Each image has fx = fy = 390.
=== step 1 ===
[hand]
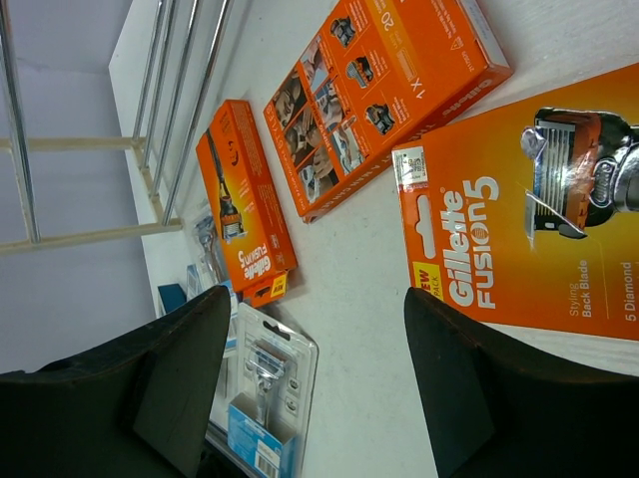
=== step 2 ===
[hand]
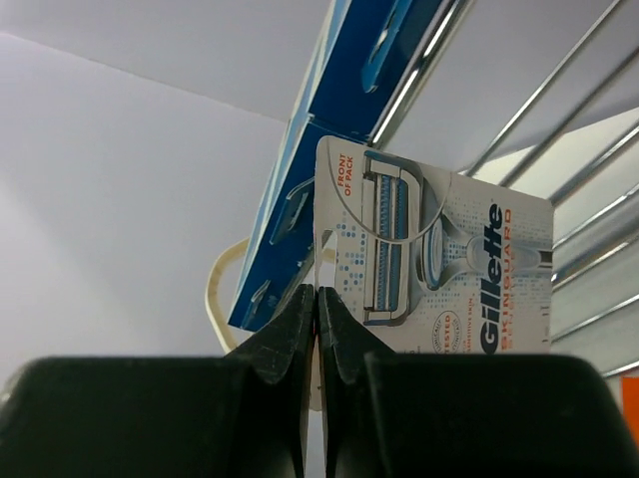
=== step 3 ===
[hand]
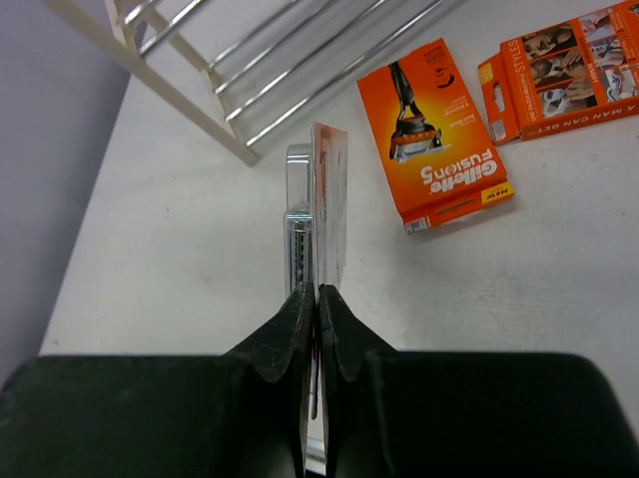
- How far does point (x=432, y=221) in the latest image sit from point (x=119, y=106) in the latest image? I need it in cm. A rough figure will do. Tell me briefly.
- ~64 cm
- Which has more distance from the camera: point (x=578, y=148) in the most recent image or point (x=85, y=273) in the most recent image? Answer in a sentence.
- Point (x=85, y=273) in the most recent image lies farther out.
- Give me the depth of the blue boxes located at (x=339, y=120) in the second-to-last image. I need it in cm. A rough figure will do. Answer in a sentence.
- The depth is 19 cm.
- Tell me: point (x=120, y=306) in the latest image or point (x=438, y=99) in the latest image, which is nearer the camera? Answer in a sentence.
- Point (x=438, y=99) in the latest image is nearer.
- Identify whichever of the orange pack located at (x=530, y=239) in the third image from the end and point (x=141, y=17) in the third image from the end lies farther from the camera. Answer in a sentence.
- Point (x=141, y=17) in the third image from the end is further.
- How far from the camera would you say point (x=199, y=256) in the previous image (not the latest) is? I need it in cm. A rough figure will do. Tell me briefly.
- About 76 cm.
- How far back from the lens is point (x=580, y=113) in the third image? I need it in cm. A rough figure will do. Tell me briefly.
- Approximately 32 cm.
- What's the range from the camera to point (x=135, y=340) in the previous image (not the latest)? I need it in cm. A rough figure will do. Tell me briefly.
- Approximately 72 cm.
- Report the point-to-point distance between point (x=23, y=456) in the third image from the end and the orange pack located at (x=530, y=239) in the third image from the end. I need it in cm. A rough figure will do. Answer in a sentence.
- I get 18 cm.
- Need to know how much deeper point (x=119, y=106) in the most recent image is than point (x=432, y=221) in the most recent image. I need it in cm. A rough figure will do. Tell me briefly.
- 37 cm.
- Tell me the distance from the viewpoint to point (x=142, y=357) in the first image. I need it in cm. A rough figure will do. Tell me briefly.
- Looks like 8 cm.
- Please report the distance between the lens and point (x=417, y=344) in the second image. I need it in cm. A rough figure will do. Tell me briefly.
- Maybe 16 cm.
